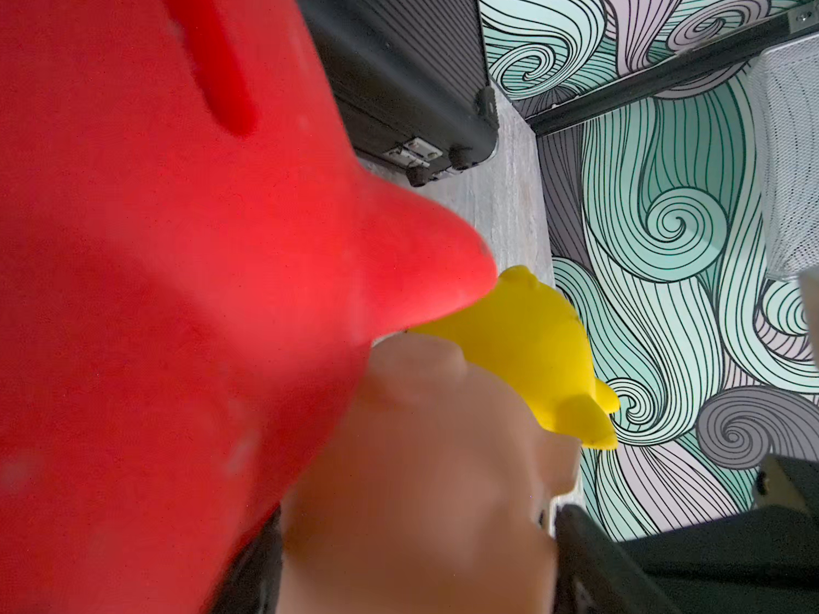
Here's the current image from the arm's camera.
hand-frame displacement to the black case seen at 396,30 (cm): 1 left, then 12 up, then 12 forward
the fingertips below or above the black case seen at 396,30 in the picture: below
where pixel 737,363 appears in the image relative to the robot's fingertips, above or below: above
